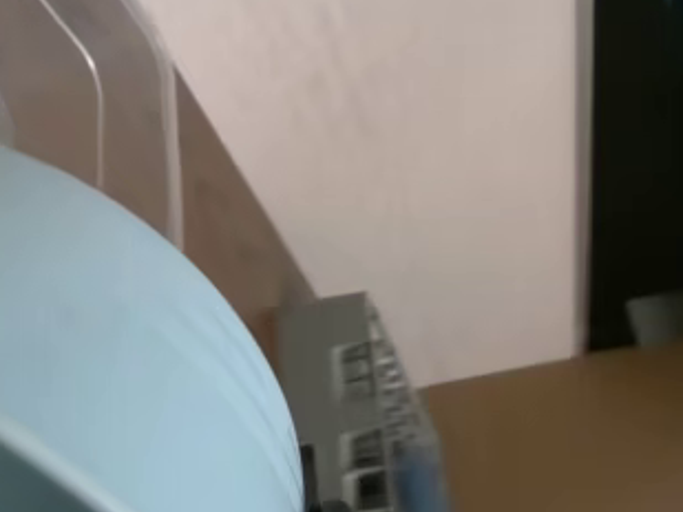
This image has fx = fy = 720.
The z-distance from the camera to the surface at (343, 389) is seventy-two centimetres.
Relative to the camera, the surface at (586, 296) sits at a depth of one hundred ten centimetres.
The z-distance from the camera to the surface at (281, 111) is seventy-one centimetres.
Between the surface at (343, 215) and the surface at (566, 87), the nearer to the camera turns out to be the surface at (566, 87).
